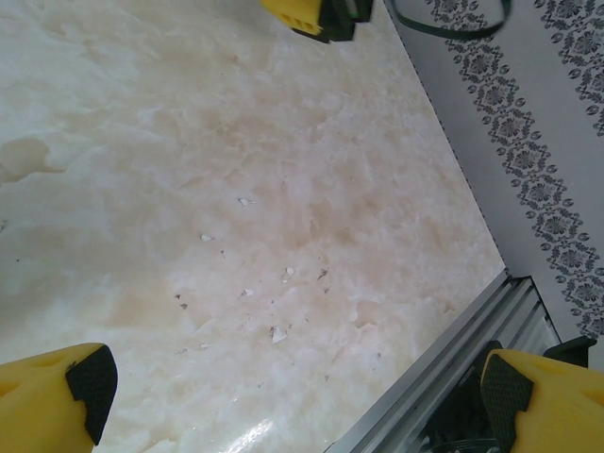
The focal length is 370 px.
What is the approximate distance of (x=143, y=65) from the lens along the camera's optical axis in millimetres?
302

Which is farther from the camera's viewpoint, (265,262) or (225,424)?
(265,262)

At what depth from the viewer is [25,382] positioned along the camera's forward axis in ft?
0.230

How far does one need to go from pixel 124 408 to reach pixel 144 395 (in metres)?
0.013

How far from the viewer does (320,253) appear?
35.8 cm

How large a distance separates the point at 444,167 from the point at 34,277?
0.547m

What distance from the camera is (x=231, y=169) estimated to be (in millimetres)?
324

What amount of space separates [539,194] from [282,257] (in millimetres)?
510

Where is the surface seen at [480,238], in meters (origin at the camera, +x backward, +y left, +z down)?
(-0.582, -0.291, 0.014)

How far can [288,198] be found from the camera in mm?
355

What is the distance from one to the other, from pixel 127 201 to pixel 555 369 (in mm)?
256

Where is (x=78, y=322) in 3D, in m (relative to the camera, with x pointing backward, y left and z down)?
(-0.220, 0.129, 0.055)

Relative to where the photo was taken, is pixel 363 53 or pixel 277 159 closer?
pixel 277 159

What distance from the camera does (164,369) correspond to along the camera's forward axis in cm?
24.1

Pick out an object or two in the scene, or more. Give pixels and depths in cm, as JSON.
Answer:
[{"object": "patterned wall", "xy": [528, 151], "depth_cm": 60.8}, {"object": "metal rail", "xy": [444, 377], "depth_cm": 41.9}]

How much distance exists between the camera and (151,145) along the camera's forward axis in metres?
0.284

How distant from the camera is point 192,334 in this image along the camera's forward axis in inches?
10.19

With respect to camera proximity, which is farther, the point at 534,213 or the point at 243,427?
the point at 534,213
